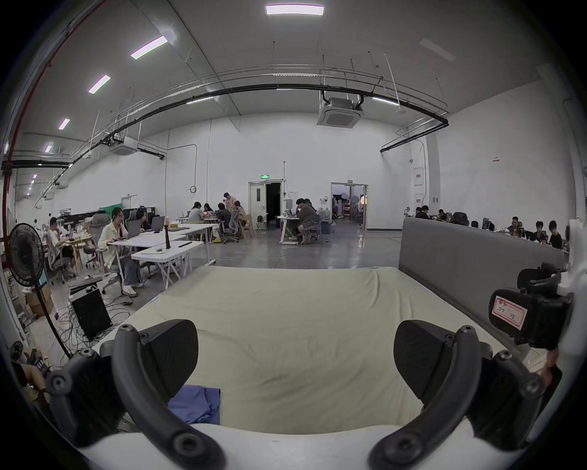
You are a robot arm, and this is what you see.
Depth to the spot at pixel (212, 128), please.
About 661cm.
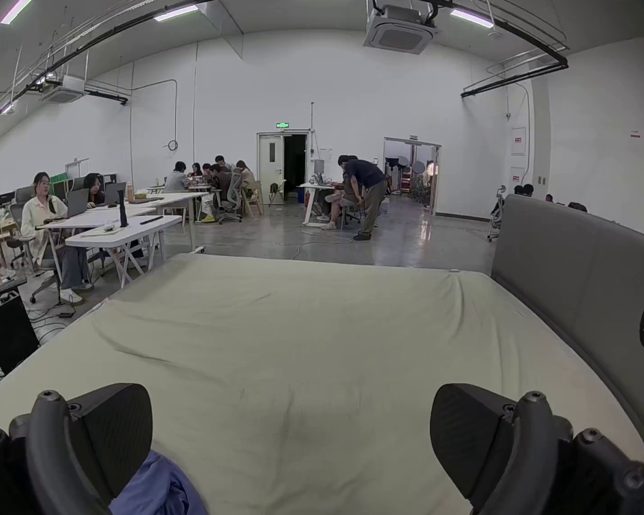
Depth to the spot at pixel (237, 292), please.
About 104cm.
